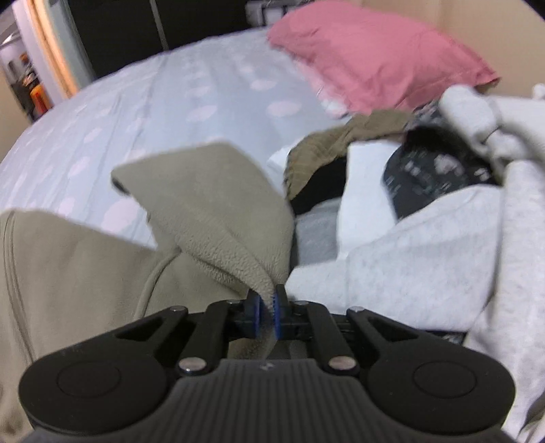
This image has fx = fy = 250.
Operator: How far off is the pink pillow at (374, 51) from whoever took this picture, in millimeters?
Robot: About 414 mm
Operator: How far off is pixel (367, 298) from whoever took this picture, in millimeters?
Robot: About 143 mm
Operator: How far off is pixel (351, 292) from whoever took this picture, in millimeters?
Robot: About 151 mm
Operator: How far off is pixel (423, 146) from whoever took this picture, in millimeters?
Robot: About 204 mm
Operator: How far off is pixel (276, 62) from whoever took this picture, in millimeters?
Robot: About 640 mm
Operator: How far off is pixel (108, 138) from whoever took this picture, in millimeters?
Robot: About 497 mm
